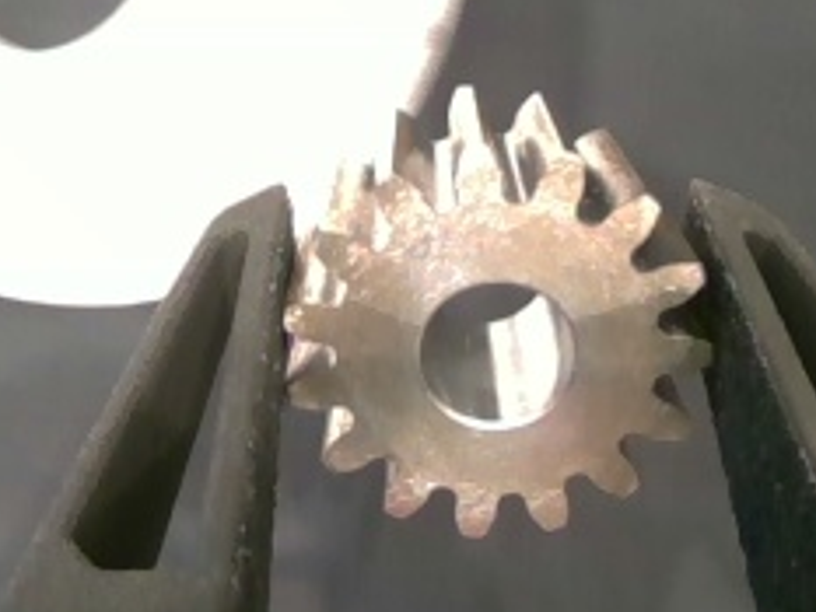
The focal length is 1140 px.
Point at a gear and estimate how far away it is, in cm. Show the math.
Location: (499, 407)
Edge pixels: (325, 436), (658, 209)
Span in the image = √((658 − 325)² + (436 − 209)²) = 403 px
Real span ≈ 3.9 cm
Distance = focal length × real span ÷ span in the image = 1140 × 3.9 ÷ 403 = 11.0 cm
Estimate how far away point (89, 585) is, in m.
0.07
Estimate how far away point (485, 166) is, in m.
0.11
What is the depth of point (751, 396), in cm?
9.6
